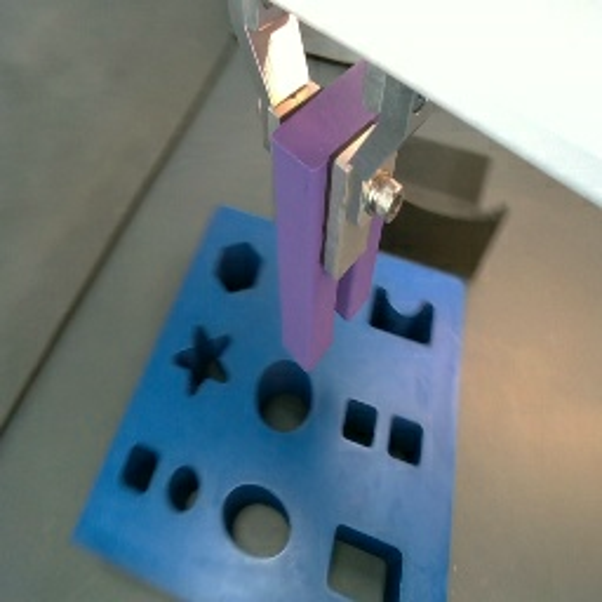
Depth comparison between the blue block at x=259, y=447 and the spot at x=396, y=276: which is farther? The spot at x=396, y=276
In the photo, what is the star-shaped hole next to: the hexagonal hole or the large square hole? The hexagonal hole
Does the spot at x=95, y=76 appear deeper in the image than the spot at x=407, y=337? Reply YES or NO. YES
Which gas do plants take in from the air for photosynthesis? Carbon dioxide
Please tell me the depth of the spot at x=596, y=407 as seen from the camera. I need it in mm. Approximately 316 mm
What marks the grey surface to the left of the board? A dark, straight line runs diagonally across it.
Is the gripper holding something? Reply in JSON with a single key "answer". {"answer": "yes"}
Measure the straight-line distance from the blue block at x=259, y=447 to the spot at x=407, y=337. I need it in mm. Approximately 150 mm
